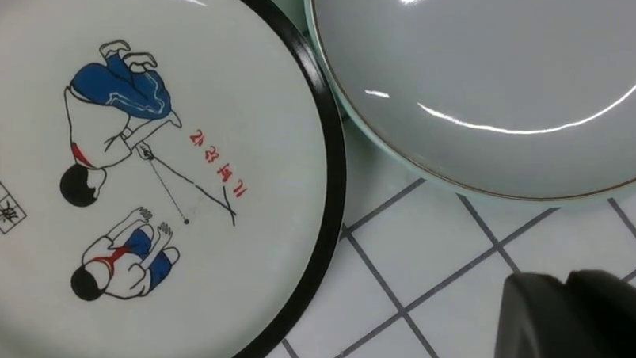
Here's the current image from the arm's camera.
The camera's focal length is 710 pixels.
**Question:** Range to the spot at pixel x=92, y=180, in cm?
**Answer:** 29.5 centimetres

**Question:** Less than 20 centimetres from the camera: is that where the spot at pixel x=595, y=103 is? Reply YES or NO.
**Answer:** NO

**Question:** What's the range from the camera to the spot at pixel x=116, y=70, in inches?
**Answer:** 11.6 inches

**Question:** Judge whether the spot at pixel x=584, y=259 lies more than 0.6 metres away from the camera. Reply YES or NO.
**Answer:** NO

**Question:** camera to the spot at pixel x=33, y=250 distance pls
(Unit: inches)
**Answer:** 11.6 inches

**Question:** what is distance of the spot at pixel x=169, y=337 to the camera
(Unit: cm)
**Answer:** 29.3 centimetres

